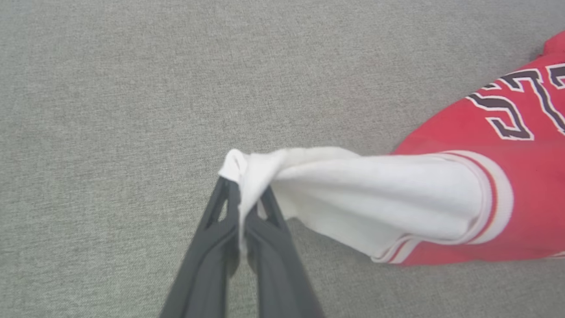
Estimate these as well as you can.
Is the spot at (x=446, y=2) out past 20 centimeters from the camera? True or false? Answer: true
Q: distance between the spot at (x=174, y=232) and the spot at (x=48, y=10)? Measure in cm. Answer: 24.8 centimeters
Say which is nearer to the lens: the spot at (x=174, y=232) or the spot at (x=489, y=64). Answer: the spot at (x=174, y=232)
